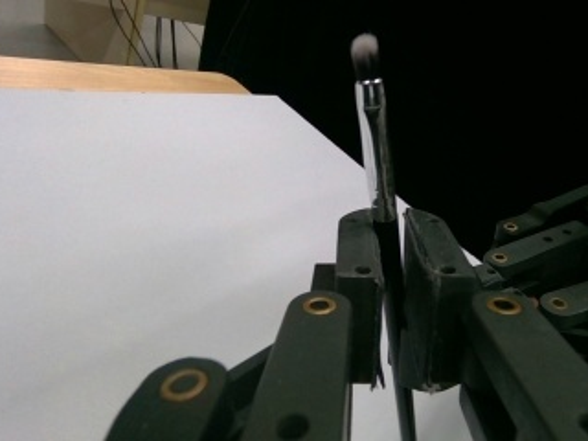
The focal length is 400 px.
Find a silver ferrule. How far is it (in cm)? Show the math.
Pixel: (370, 90)
Edges: (368, 81), (384, 220)
Apparent size = √((384 − 368)² + (220 − 81)²) = 140 px
Actual size ≈ 3.2 cm
Distance = focal length × actual size ÷ apparent size = 400 × 3.2 ÷ 140 = 9.1 cm
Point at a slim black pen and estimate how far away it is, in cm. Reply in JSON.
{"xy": [364, 50], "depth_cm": 8.2}
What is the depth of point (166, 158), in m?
0.348
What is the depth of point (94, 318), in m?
0.214
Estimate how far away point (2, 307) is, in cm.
19.8
